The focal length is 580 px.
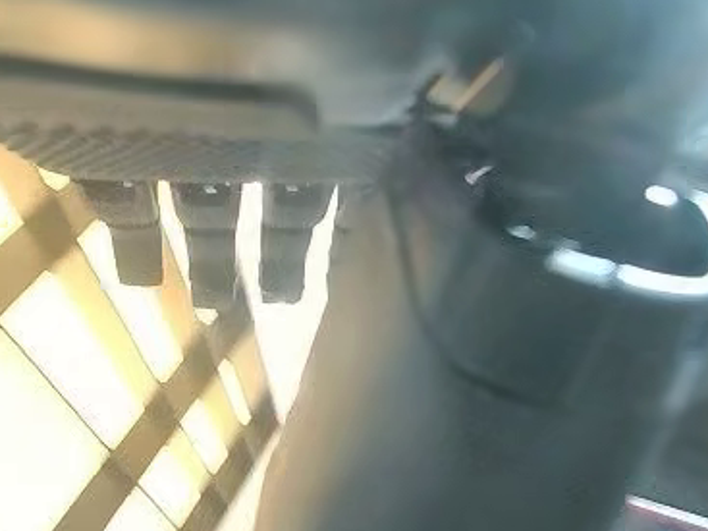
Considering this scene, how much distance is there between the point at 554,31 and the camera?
5.1 centimetres

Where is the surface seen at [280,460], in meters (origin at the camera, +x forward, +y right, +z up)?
(0.076, -0.010, -0.026)

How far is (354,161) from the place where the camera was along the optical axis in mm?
64

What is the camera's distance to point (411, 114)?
0.055 meters

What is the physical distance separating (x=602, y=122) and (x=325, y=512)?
5.0 centimetres

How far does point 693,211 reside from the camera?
0.200 ft

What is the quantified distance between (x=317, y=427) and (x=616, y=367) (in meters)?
0.032

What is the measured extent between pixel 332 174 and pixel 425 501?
0.038m

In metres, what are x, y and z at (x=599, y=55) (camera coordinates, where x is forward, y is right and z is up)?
(0.052, 0.019, 0.016)

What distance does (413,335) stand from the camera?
6.0 cm

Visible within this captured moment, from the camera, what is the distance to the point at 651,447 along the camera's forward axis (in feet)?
0.204

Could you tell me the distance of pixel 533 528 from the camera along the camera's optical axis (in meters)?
0.064

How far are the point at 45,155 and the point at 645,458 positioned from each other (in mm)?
71

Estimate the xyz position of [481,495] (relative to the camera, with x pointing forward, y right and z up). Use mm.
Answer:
(62, 13, -25)

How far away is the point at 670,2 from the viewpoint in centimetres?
5.0

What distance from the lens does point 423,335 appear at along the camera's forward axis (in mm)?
59

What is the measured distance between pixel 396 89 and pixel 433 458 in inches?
1.44
